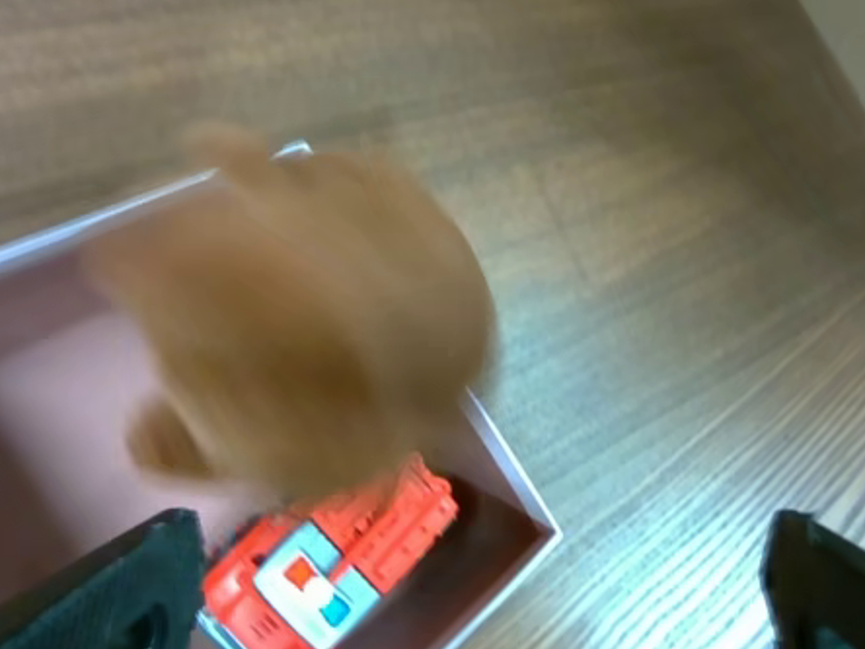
What is the Euclidean distance from the gripper fingertips to the brown plush in inches? Digits only.
Answer: 3.6
What is the Euclidean distance from the gripper fingertips to the little red toy in inches? Digits only.
Answer: 6.1
